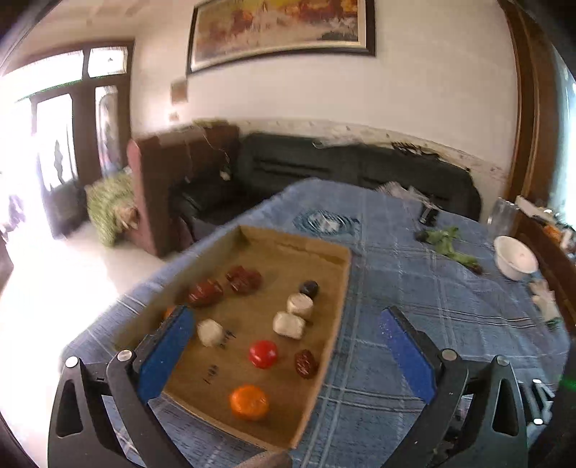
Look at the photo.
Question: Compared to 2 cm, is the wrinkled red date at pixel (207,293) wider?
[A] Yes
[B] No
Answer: A

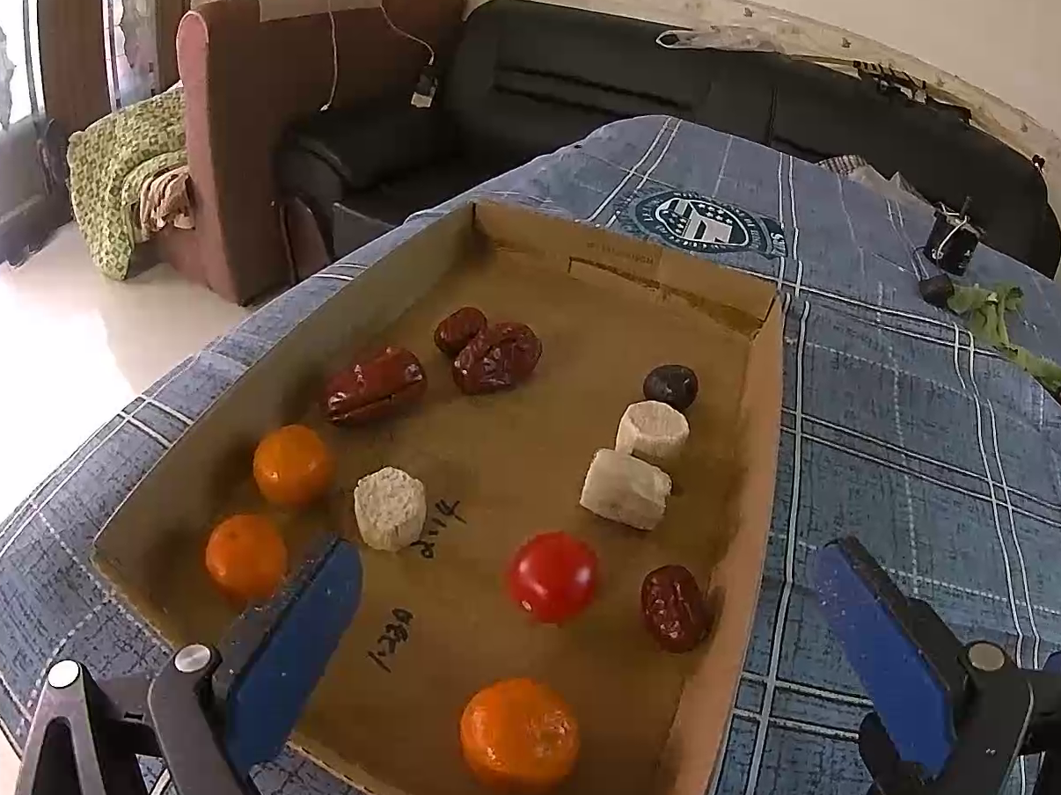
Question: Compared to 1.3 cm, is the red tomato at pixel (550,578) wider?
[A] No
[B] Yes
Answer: B

